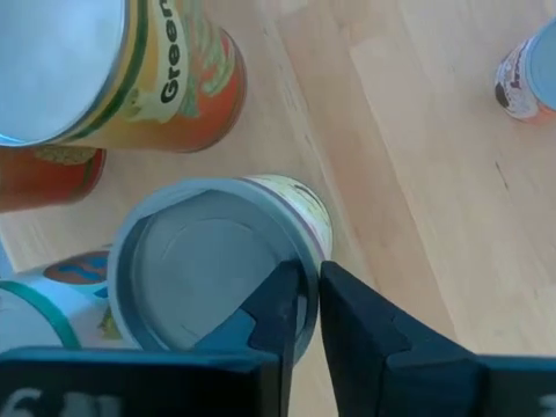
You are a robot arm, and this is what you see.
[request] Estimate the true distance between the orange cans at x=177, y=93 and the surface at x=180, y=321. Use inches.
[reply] about 3.0 inches
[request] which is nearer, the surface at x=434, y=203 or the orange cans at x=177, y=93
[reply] the orange cans at x=177, y=93
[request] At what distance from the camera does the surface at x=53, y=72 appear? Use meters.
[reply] about 0.094 meters
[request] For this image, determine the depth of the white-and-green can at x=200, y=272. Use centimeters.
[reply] about 12.4 centimeters
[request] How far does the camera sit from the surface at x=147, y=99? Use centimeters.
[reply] about 11.0 centimeters
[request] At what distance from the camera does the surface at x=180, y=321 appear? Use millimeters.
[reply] about 126 millimeters
